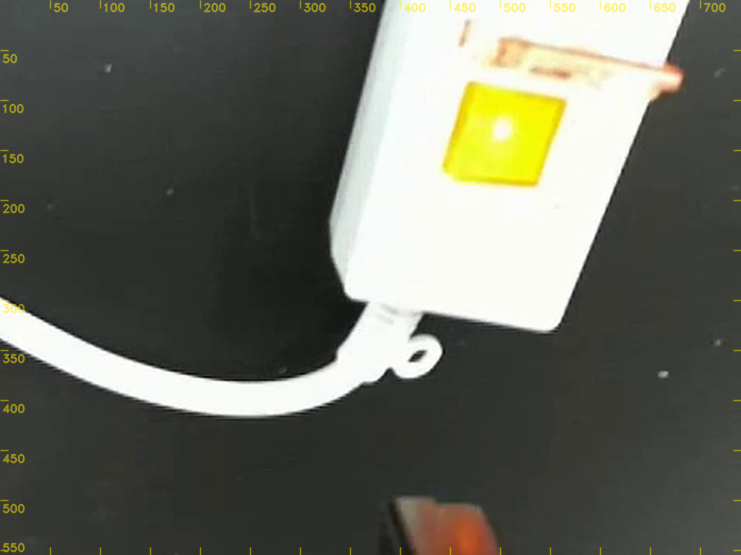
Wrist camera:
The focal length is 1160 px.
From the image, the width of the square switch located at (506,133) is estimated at 2.0 cm.
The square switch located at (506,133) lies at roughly 22.9 cm from the camera.
